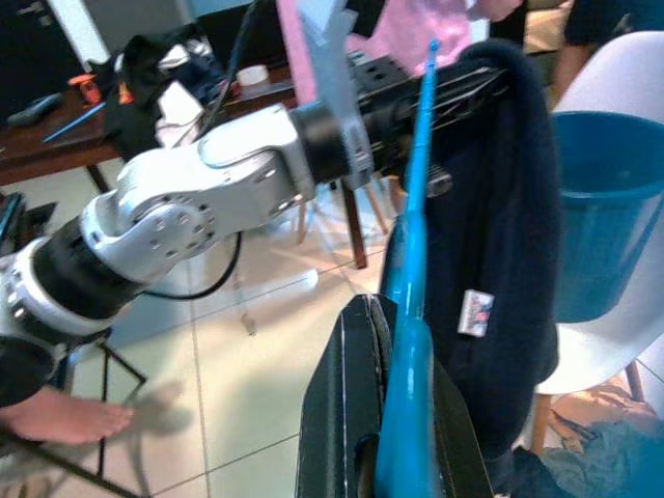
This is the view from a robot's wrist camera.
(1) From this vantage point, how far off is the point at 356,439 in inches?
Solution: Seen from the camera, the point at 356,439 lies at a depth of 2.5 inches.
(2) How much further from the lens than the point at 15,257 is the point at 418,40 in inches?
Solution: From the camera, the point at 418,40 is more distant than the point at 15,257 by 19.8 inches.
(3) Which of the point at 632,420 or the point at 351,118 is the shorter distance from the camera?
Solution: For the point at 632,420 versus the point at 351,118, closer to the camera is the point at 351,118.
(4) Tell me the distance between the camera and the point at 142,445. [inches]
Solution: From the lens, the point at 142,445 is about 38.6 inches away.
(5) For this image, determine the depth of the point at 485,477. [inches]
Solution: Looking through the camera, the point at 485,477 is about 2.5 inches away.
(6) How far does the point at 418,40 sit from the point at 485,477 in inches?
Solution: In the real scene, the point at 485,477 and the point at 418,40 are separated by 31.6 inches, point to point.
